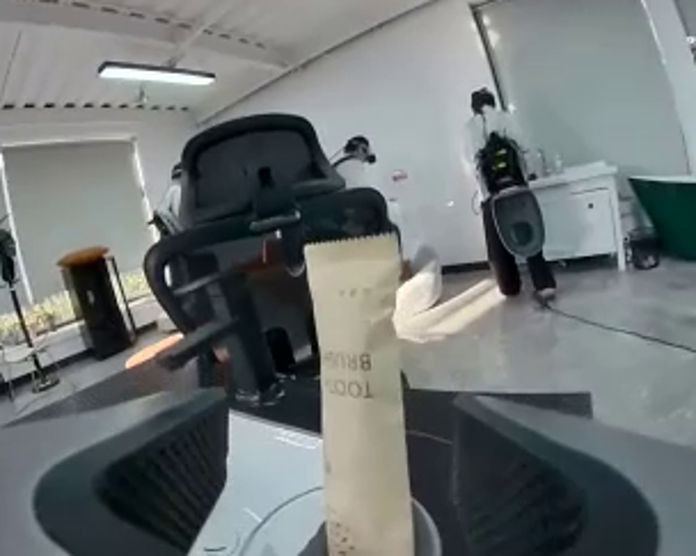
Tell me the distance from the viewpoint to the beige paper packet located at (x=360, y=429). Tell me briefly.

The distance between the lens and the beige paper packet located at (x=360, y=429) is 0.13 m.

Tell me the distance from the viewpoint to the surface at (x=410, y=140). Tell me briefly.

The distance between the lens and the surface at (x=410, y=140) is 3.32 m.

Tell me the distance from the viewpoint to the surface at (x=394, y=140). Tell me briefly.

The distance between the lens and the surface at (x=394, y=140) is 3.39 m.

